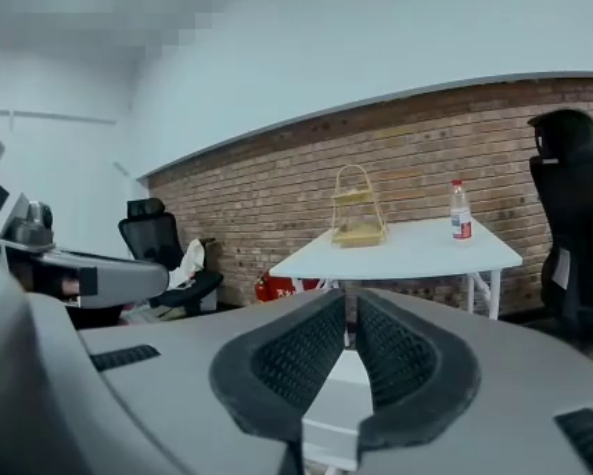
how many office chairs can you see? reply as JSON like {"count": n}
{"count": 2}
Estimate the camera's range to the chair at x=153, y=238. Report lengths in cm.
172.5
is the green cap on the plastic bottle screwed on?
The bottle's cap is red, not green, and it appears to be on.
How far back from the lens is the point at x=171, y=82? Report lengths in cm.
158.4
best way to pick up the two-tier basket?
Grip it by the arched handle at the top and lift it straight up so it stays level.
depth of the point at x=340, y=144
Report lengths in cm.
109.9
